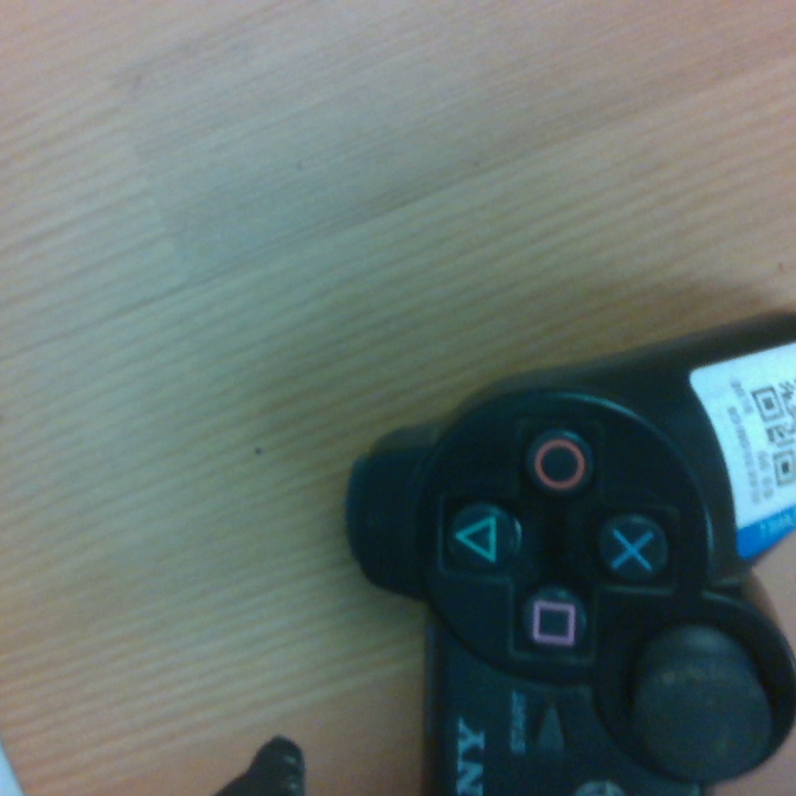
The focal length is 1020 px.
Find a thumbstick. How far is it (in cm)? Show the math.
Position in the image: (704, 702)
Edges: (668, 630), (726, 777)
Span in the image = √((726 - 668)² + (777 - 630)²) = 158 px
Real span ≈ 2.2 cm
Distance from the camera = focal length · real span / span in the image = 1020 · 2.2 / 158 = 14.2 cm
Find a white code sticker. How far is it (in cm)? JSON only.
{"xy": [778, 428], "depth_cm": 16.2}
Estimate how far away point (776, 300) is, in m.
0.215
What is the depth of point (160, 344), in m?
0.220
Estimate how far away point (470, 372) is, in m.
0.219
